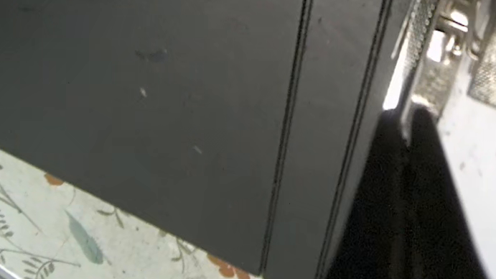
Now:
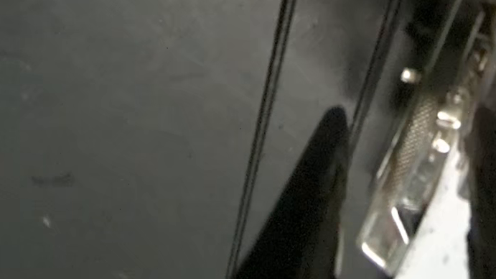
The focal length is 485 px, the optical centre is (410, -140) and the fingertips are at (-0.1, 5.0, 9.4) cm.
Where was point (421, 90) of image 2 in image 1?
out of view
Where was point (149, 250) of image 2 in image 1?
[220, 127]
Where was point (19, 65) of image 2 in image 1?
out of view
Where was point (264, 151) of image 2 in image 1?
[307, 42]
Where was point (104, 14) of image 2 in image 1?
out of view
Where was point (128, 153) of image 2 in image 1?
[204, 35]
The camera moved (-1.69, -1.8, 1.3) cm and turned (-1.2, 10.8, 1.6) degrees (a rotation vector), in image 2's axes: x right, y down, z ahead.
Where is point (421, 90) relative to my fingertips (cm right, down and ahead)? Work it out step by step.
In image 1: out of view, so can't triangulate
Depth ~ 9.6 cm
Right of the camera ~ 0.2 cm
Down from the camera ~ 4.3 cm
Offset = (right, down, depth) - fingertips = (0.2, 4.3, 9.6) - (-0.1, 5.0, 9.4) = (0.3, -0.7, 0.2) cm
Between the fingers? yes
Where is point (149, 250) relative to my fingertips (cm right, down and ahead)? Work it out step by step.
In image 1: (220, 127)
Lens distortion: small
With the camera's turn undone = (220, 127) rotated by (1.2, -10.8, -1.6) degrees = (116, 146)
Shift in y = 146 - 250 = -104 px
Pixels from centre = 146 - (-140) = 286 px
Depth = (focal length * move down - pixels from centre * move ahead) / shift = (485 * (-1.8) - 286 * 1.3) / (-104) = (-873 - 371.8) / (-104) = -1244.8 / (-104) = 12.0 cm
Right of the camera ~ -6.5 cm
Down from the camera ~ 9.1 cm
Offset = (right, down, depth) - fingertips = (-6.5, 9.1, 12.0) - (-0.1, 5.0, 9.4) = (-6.4, 4.1, 2.6) cm
Between the fingers? no
